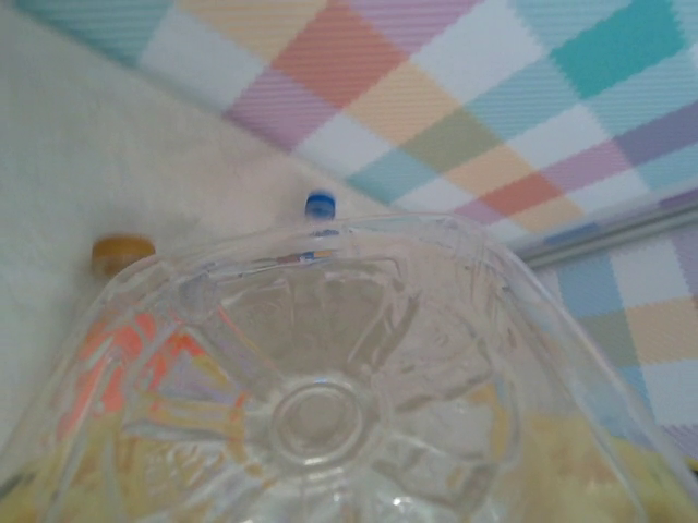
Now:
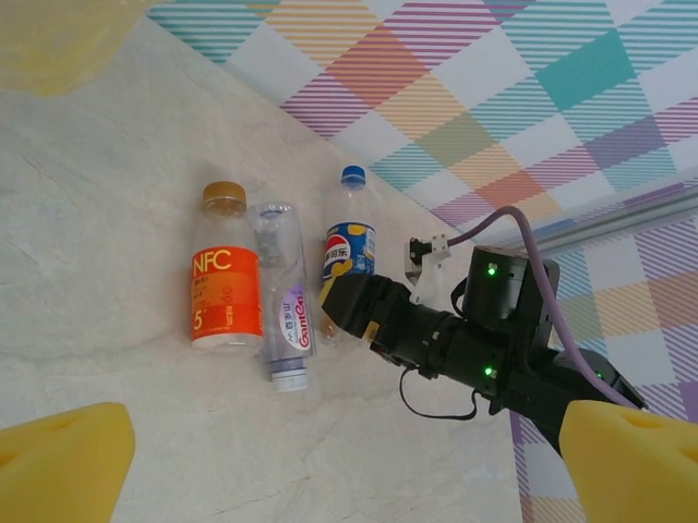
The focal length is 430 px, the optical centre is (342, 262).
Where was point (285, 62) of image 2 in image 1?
[215, 58]
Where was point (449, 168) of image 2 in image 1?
[445, 175]
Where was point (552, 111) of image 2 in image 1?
[573, 99]
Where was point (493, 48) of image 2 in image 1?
[492, 21]
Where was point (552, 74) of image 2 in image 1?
[573, 50]
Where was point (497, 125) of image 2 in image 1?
[502, 122]
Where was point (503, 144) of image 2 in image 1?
[510, 143]
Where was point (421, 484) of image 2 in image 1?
out of view
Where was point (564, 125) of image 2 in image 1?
[588, 116]
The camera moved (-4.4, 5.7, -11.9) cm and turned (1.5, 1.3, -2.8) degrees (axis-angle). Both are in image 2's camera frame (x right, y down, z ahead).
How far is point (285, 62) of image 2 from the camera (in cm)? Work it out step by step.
Same point in image 1: (215, 58)
Lens distortion: small
Without the rotation = (215, 58) rotated by (-1.5, -1.3, 2.8) degrees = (216, 64)
Shift in x = 216 - 285 = -69 px
Pixels from centre = 216 - 342 = -126 px
Depth = (focal length * move right - pixels from centre * move ahead) / shift = (430 * (-4.4) - (-126) * (-11.9)) / (-69) = (-1892 - 1499.4) / (-69) = -3391.4 / (-69) = 49.2 cm
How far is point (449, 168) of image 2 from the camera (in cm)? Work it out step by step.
Same point in image 1: (445, 175)
Lens distortion: small
Without the rotation = (445, 175) rotated by (-1.5, -1.3, 2.8) degrees = (438, 192)
Shift in y = 192 - 168 = 24 px
Pixels from centre = 192 - 262 = -70 px
Depth = (focal length * move down - pixels from centre * move ahead) / shift = (430 * 5.7 - (-70) * (-11.9)) / 24 = (2451 - 833) / 24 = 1618 / 24 = 67.4 cm
